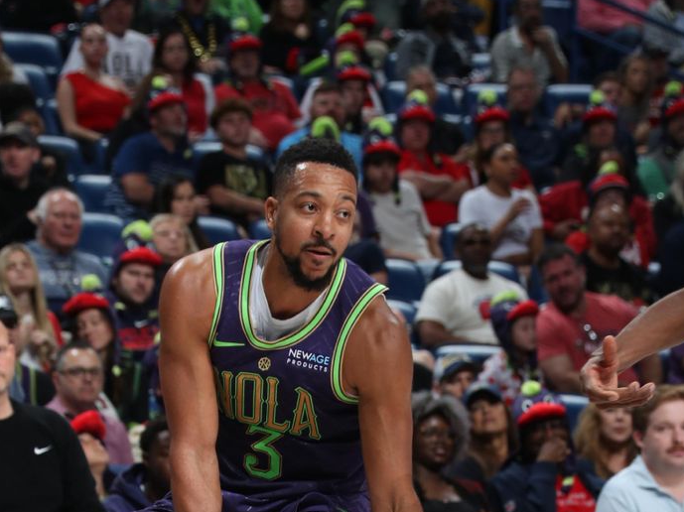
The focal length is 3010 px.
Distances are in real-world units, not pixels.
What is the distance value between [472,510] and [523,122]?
941 cm

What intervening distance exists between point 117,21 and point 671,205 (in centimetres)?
402

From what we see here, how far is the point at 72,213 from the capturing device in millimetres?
16089

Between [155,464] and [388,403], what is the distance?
4.23m

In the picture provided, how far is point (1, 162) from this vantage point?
1676 centimetres

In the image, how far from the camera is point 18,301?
1460 centimetres

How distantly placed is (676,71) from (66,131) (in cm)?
671

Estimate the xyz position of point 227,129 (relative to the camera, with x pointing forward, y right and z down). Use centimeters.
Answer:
(1872, -71, -79)

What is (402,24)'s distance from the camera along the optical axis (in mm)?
25224

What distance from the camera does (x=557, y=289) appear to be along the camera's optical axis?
53.8 ft

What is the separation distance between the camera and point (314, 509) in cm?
780

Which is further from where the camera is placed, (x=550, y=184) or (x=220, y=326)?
(x=550, y=184)

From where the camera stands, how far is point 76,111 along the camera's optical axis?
65.2 ft

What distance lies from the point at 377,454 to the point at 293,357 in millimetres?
332

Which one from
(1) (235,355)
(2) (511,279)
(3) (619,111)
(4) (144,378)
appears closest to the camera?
(1) (235,355)

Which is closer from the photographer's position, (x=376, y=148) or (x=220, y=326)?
(x=220, y=326)

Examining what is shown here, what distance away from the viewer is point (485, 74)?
24.4 metres

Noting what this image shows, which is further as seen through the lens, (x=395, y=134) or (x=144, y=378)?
(x=395, y=134)

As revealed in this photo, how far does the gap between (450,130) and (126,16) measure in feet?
8.48

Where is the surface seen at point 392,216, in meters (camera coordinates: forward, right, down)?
(19.08, 0.32, -0.25)

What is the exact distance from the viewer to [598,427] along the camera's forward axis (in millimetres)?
14183

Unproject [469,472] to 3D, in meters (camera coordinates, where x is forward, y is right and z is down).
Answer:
(14.09, 0.59, 1.01)

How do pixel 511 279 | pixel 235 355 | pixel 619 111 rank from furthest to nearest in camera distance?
pixel 619 111 → pixel 511 279 → pixel 235 355
